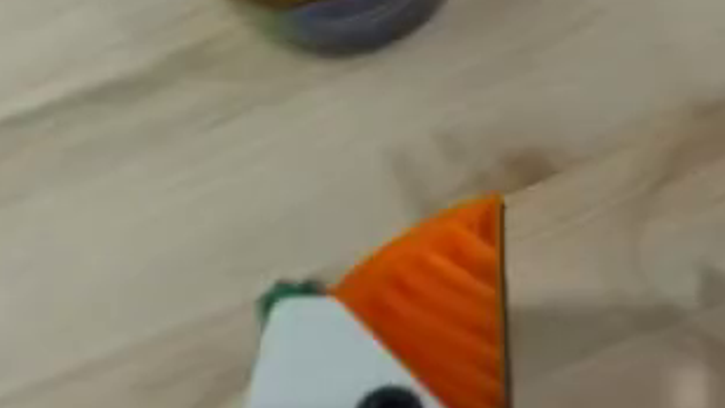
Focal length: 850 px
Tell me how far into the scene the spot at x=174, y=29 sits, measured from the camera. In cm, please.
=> 42.7cm.
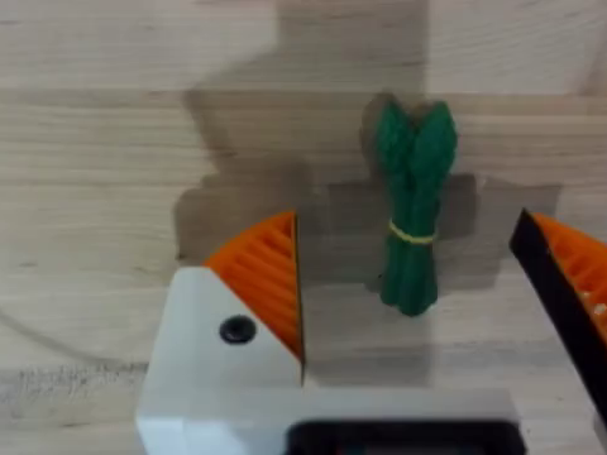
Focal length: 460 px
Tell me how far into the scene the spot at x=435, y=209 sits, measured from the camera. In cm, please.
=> 19.7cm.
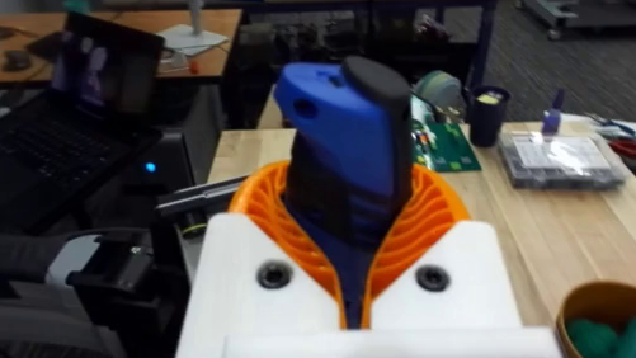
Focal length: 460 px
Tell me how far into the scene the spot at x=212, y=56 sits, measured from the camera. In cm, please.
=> 161.6cm.
